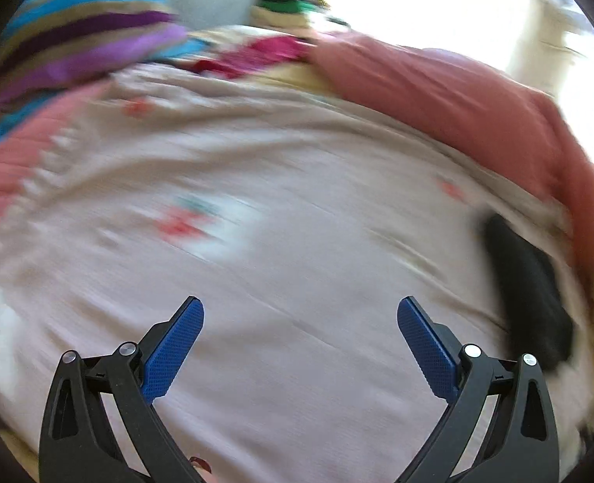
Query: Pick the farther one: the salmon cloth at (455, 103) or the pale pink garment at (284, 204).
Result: The salmon cloth.
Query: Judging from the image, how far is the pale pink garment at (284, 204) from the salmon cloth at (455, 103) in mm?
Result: Approximately 453 mm.
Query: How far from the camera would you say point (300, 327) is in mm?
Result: Approximately 165 mm.
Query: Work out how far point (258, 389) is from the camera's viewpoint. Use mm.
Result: Approximately 131 mm.
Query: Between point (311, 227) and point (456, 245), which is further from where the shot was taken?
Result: Point (456, 245).
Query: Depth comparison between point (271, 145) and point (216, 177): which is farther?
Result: Point (271, 145).
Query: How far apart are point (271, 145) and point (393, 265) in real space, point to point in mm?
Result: Approximately 220 mm.
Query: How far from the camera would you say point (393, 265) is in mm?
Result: Approximately 233 mm.
